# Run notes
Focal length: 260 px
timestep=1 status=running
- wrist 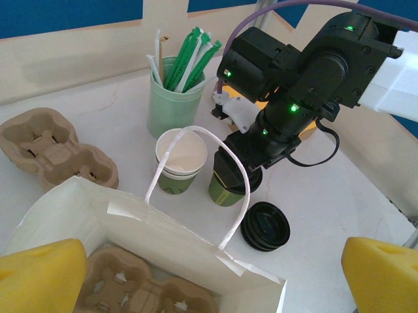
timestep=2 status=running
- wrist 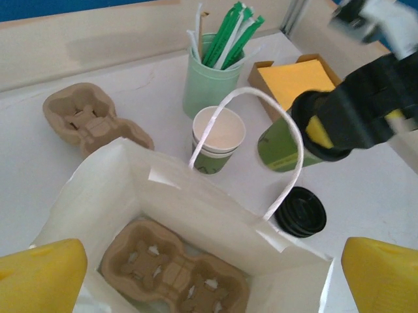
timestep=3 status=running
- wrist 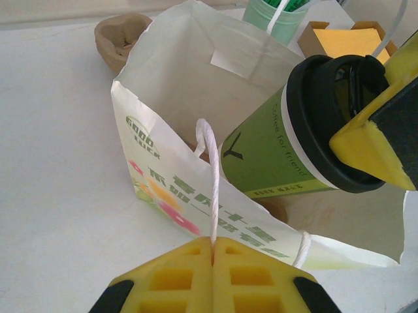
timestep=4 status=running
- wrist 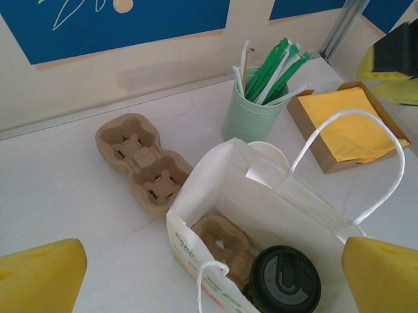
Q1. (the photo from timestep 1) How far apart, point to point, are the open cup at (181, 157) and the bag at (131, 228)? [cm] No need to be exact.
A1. 16 cm

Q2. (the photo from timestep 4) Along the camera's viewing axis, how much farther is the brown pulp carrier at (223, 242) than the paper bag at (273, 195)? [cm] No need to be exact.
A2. 15 cm

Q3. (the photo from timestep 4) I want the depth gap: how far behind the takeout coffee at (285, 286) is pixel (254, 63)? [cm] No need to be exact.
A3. 44 cm

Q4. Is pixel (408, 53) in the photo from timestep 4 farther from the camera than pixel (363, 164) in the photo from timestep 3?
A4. yes

